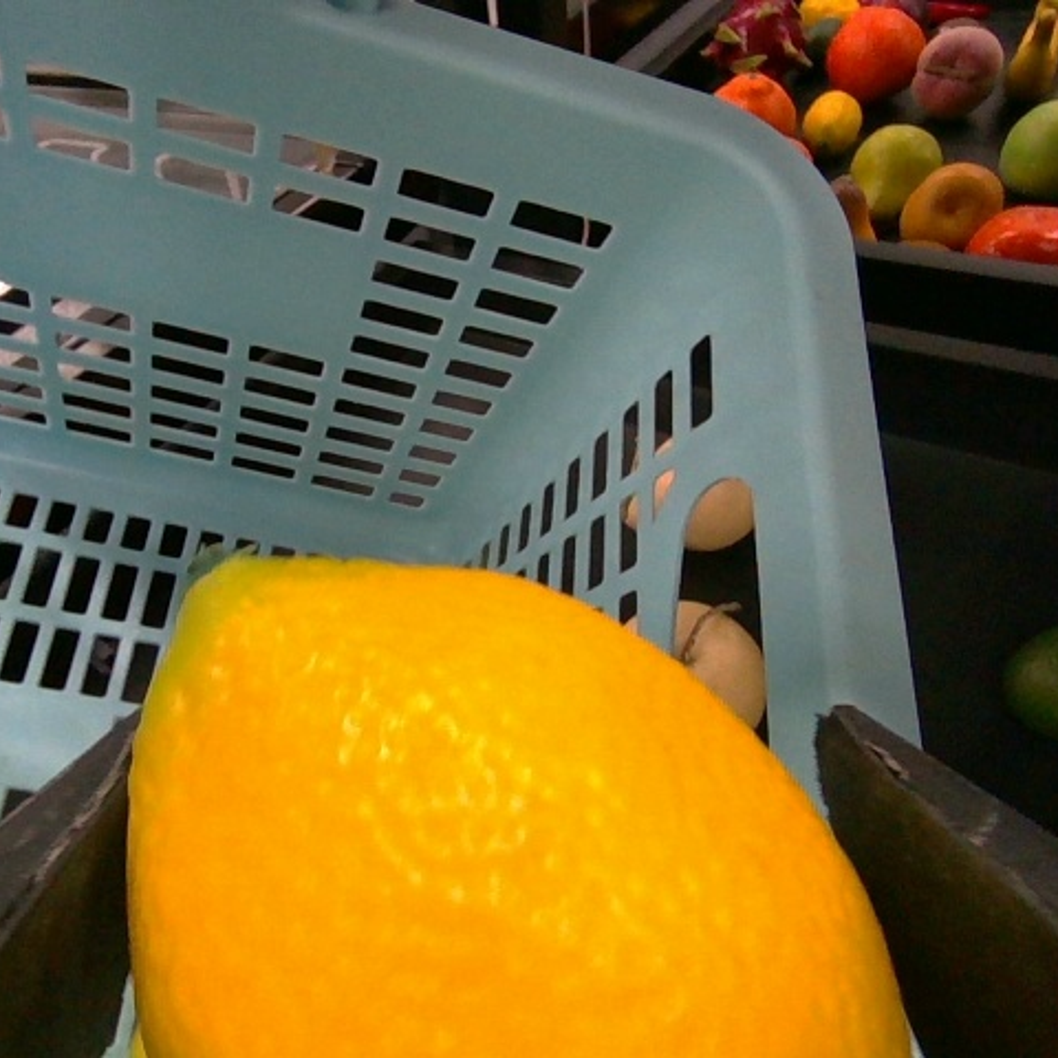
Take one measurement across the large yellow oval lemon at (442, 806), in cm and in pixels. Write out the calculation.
Real size ~ 6.2 cm
Edge pixels: (131, 806), (814, 806)
Size in pixels = 814 - 131 = 683 px
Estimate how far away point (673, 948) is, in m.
0.063
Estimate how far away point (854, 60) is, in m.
0.914
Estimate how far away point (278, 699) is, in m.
0.073
